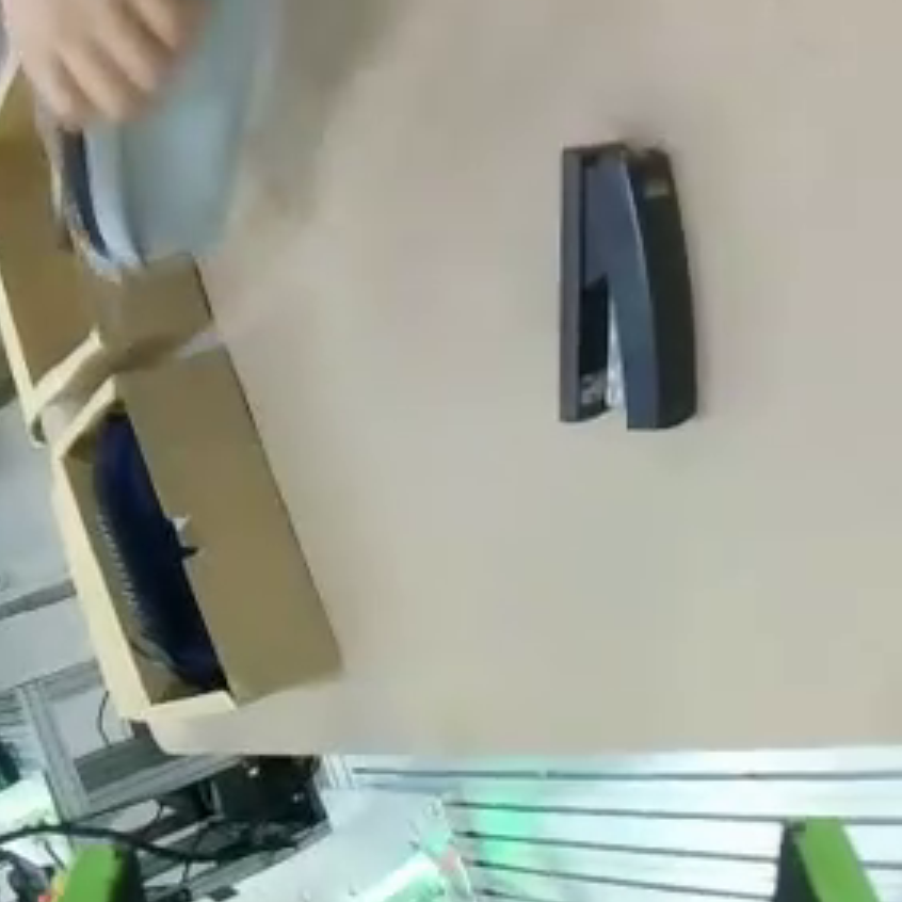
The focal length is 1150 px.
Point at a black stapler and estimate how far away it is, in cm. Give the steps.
Location: (628, 305)
Endpoints: (628, 145), (628, 427)
Span in pixels = 427 - 145 = 282 px
Physical span ≈ 11.4 cm
Distance from the camera = focal length * physical span / span in pixels = 1150 * 11.4 / 282 = 46.5 cm
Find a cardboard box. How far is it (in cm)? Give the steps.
Location: (193, 427)
Endpoints: (117, 372), (236, 706)
Span in pixels = sqrt((236 - 117)^2 + (706 - 372)^2) = 355 px
Physical span ≈ 23.8 cm
Distance from the camera = focal length * physical span / span in pixels = 1150 * 23.8 / 355 = 77.1 cm
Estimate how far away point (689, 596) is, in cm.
50.4
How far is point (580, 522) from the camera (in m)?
0.552
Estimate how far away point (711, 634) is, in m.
0.499
